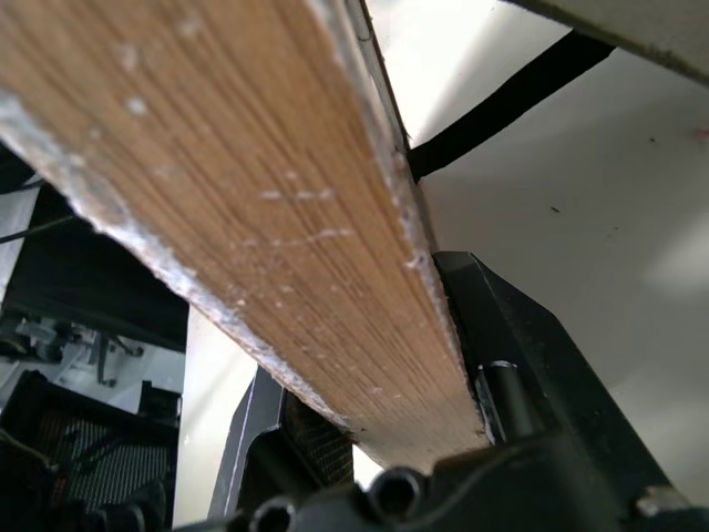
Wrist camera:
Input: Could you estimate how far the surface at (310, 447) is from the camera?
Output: 6.8 centimetres
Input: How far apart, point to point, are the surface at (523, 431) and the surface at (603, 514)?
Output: 1.4 centimetres
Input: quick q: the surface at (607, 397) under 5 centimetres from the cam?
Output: no
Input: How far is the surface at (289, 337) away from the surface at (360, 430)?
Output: 2.4 centimetres
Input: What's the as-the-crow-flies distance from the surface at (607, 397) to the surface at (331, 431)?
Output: 4.3 centimetres
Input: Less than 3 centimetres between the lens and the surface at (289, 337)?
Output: no
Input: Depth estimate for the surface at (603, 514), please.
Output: 5.0 centimetres
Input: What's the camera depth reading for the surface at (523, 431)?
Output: 6.3 centimetres
